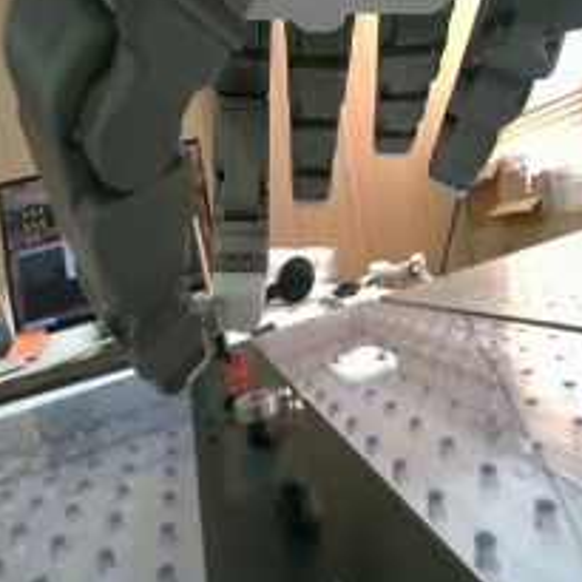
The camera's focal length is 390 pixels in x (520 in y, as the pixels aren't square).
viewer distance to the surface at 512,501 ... 132 mm
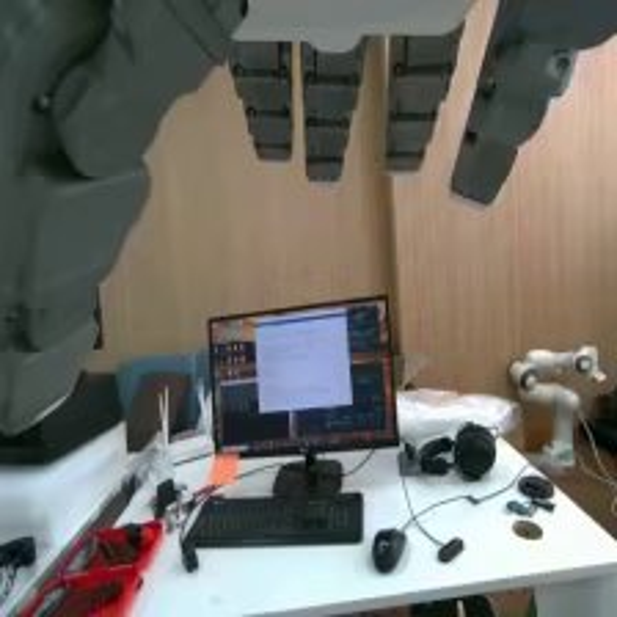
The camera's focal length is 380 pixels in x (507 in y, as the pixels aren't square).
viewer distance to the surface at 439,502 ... 948 mm
